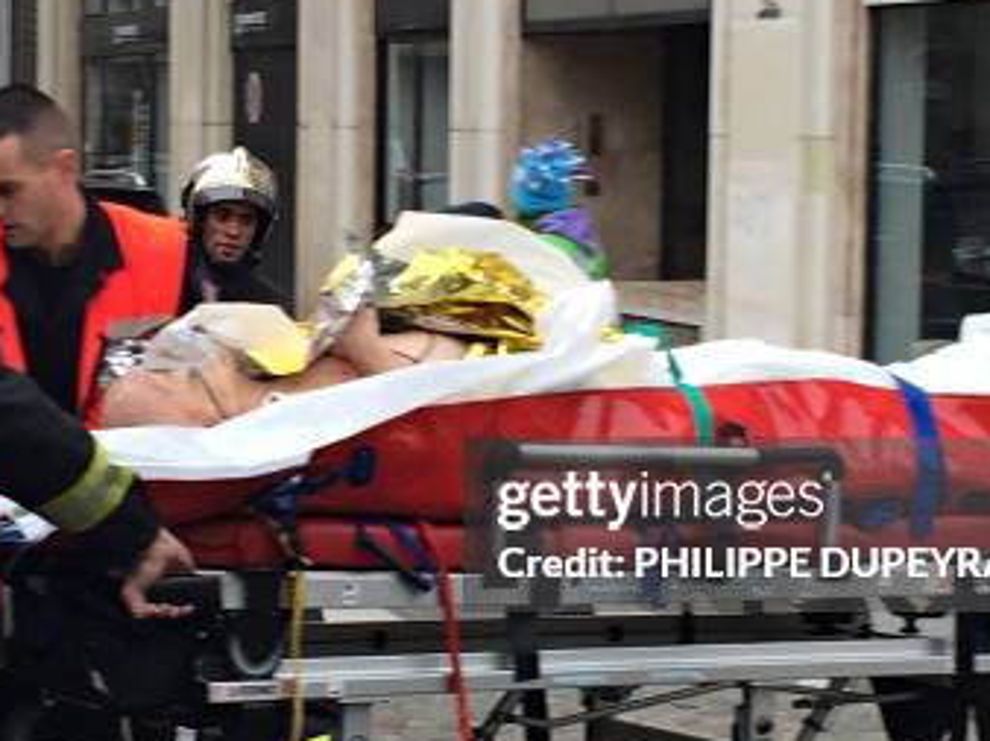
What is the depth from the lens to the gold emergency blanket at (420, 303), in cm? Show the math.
Opposite edges: (321, 296), (544, 301)
Physical size parallel to the image plane ≈ 37.2 cm
Size in pixels = √((544 - 321)² + (301 - 296)²) = 223 px
Focal length ≈ 2600 px
Distance = focal length · physical size / size in pixels = 2600 · 37.2 / 223 = 433.7 cm
